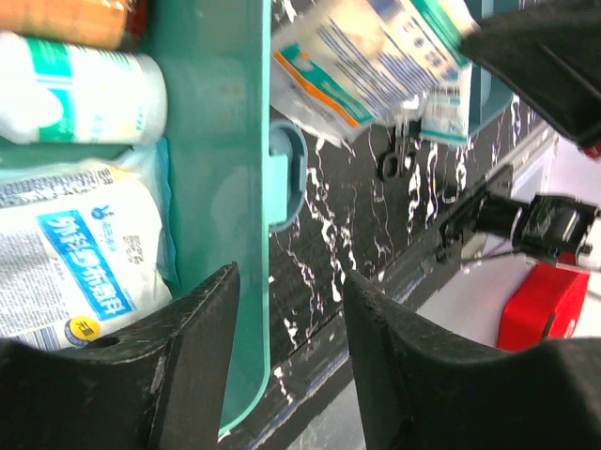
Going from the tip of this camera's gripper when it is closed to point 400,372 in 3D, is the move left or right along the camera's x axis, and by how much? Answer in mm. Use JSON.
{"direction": "right", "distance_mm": 22}

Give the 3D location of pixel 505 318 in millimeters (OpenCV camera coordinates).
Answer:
(466, 199, 801)

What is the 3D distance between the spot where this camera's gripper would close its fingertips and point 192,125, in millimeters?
82

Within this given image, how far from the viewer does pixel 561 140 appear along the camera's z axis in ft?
2.28

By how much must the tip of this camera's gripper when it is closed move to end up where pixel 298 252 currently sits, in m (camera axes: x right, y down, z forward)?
(0.006, 0.004, 0.192)

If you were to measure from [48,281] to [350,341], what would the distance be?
0.14 m

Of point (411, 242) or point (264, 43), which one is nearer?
point (264, 43)

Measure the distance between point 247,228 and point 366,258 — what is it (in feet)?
0.93

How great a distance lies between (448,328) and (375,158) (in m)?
0.41

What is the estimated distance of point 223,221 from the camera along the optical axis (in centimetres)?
16.5

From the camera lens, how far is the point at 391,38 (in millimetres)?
192

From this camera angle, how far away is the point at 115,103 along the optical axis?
16.8 centimetres

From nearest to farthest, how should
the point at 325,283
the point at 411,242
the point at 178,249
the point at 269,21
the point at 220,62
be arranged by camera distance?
the point at 269,21 → the point at 220,62 → the point at 178,249 → the point at 325,283 → the point at 411,242

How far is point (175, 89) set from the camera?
17.3 centimetres

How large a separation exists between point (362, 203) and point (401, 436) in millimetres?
318

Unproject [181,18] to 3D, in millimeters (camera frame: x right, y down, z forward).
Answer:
(-47, -88, 153)

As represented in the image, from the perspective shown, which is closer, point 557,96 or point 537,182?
point 557,96

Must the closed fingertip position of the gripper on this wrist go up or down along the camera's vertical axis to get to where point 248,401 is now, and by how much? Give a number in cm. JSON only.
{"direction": "down", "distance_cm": 6.2}

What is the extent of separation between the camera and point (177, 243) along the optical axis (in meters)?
0.21

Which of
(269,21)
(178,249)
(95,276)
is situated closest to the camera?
(269,21)

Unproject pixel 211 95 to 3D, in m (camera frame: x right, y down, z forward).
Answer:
(-0.033, -0.054, 0.150)

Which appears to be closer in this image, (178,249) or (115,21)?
(115,21)

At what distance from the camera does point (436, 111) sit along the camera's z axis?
374 millimetres

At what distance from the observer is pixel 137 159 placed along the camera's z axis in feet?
0.64

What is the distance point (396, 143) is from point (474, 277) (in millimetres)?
380

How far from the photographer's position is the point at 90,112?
16.1 centimetres

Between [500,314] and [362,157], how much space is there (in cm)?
65.1
